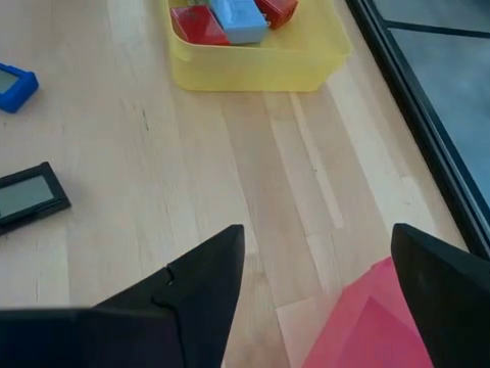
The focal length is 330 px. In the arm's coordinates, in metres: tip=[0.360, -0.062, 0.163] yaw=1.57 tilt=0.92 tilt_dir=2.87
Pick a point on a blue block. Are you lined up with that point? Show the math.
Blue block: at (239, 16)
Going straight down, the gripper lands at: (228, 313)
Error right in the image ≈ -0.023 m, ignoring height (the point only appears right of the landing spot because of the viewpoint)
Error up in the image ≈ 0.302 m
Image right, in the arm's axes = (cos(yaw), sin(yaw)) = (cos(1.57), sin(1.57)) = (0.001, 1.000)
Image up, in the arm's axes = (-sin(yaw), cos(yaw)) = (-1.000, 0.001)
Move = error right × image right + error up × image up = -0.023 × (0.001, 1.000) + 0.302 × (-1.000, 0.001) = (-0.302, -0.023) m
New position = tip + move = (0.360, -0.062) + (-0.302, -0.023) = (0.058, -0.085) m
Length of the move = √((-0.302)² + (-0.023)²) = 0.303 m
Lined up (within 0.02 m)? 0.303 ≥ 0.02, so no
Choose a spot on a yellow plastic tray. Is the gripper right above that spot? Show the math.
Yellow plastic tray: at (291, 62)
Going straight down, the gripper lands at: (228, 313)
Error right in the image ≈ 0.033 m
Error up in the image ≈ 0.231 m
Image right, in the arm's axes = (cos(yaw), sin(yaw)) = (cos(1.57), sin(1.57)) = (0.001, 1.000)
Image up, in the arm's axes = (-sin(yaw), cos(yaw)) = (-1.000, 0.001)
Move = error right × image right + error up × image up = 0.033 × (0.001, 1.000) + 0.231 × (-1.000, 0.001) = (-0.231, 0.033) m
New position = tip + move = (0.360, -0.062) + (-0.231, 0.033) = (0.129, -0.029) m
Length of the move = √((-0.231)² + 0.033²) = 0.233 m
Lined up (within 0.02 m)? 0.233 ≥ 0.02, so no
